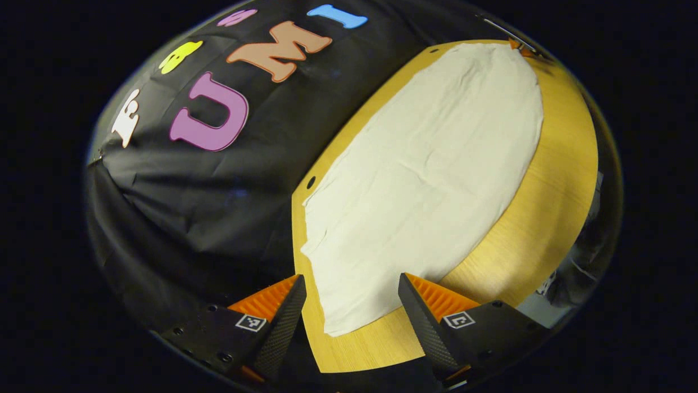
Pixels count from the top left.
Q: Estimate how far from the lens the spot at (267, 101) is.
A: 556 mm
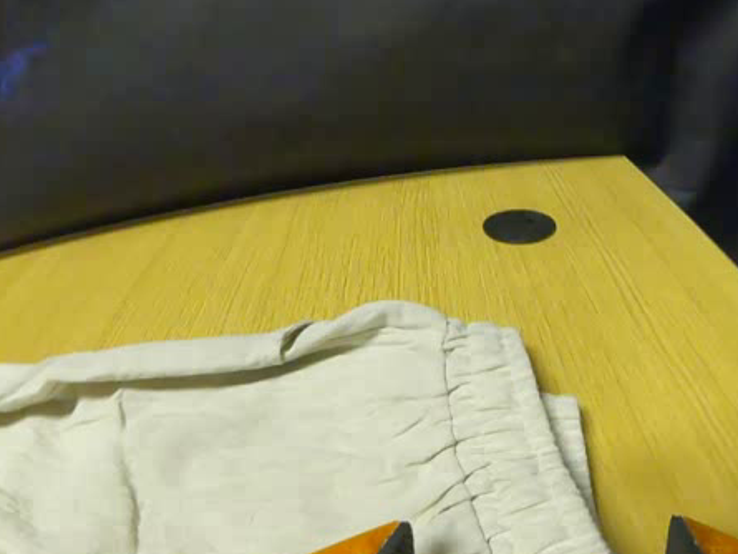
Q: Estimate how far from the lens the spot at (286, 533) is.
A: 183 mm
